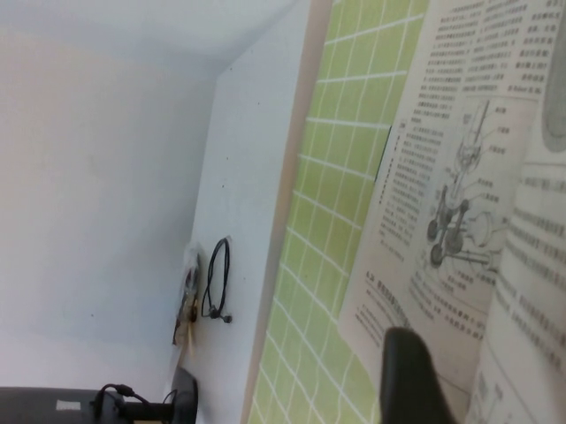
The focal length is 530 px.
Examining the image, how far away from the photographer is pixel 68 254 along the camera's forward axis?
4.252ft

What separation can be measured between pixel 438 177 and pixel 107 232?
1127 millimetres

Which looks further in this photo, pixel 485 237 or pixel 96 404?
pixel 96 404

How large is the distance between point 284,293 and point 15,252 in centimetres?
93.4

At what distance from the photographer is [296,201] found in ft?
1.912

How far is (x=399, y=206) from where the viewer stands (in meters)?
0.346

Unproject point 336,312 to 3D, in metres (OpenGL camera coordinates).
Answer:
(0.046, -0.073, -0.442)

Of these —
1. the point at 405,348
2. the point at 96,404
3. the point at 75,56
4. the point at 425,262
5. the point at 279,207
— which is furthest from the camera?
the point at 75,56

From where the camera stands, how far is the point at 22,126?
4.015ft

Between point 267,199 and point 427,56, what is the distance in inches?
15.12

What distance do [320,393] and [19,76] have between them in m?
1.083

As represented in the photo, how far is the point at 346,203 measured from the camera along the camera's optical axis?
45.9 cm

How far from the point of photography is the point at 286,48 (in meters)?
0.727

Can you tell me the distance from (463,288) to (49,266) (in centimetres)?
122.1

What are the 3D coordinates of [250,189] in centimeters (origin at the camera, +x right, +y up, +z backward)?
(-4.4, 5.1, -79.1)

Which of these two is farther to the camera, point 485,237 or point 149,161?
point 149,161

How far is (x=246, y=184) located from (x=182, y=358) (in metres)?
0.440

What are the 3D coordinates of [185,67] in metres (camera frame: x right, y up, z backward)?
(-0.210, 0.345, -1.185)

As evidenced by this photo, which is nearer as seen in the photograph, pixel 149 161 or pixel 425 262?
pixel 425 262

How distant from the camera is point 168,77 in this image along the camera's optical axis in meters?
1.262

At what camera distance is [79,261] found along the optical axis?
51.33 inches

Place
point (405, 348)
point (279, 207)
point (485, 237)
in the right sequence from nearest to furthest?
1. point (405, 348)
2. point (485, 237)
3. point (279, 207)

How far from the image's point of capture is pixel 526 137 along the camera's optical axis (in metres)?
0.229
